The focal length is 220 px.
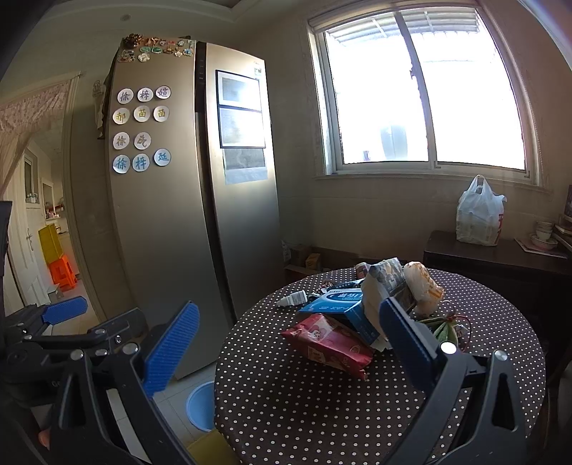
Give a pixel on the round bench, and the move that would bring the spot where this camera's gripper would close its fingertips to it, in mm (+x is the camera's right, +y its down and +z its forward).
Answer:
(322, 411), offset (37, 152, 57)

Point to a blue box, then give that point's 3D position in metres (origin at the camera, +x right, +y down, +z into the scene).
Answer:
(340, 308), at (0.076, 0.099, 0.305)

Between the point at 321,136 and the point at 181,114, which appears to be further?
the point at 321,136

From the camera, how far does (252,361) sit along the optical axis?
11.04 inches

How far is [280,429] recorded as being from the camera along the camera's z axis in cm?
16.8

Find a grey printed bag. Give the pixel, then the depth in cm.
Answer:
(384, 286), 28.1 cm

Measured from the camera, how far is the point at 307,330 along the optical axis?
10.70 inches

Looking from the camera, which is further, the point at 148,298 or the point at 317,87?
the point at 317,87

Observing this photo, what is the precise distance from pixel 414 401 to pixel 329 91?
5.637 ft

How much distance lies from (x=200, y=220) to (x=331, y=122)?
113.3 cm

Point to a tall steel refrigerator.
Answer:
(193, 215)

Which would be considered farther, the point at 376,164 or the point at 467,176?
the point at 376,164

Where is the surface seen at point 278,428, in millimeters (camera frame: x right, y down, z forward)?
(-10, 199, 170)

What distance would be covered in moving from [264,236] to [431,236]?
899 millimetres

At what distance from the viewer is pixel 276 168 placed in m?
1.712

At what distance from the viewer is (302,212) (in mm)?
1669

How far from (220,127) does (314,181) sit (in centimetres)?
79.5

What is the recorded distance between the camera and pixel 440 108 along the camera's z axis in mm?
881

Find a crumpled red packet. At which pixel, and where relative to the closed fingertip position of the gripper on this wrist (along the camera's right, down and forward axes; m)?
(329, 345), offset (0.049, 0.090, 0.111)

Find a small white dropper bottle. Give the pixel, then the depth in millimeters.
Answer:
(293, 297), 413 millimeters

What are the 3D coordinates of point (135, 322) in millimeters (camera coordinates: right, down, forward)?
(-110, 59, 123)

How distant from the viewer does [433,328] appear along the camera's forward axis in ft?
0.812

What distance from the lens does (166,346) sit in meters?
0.072
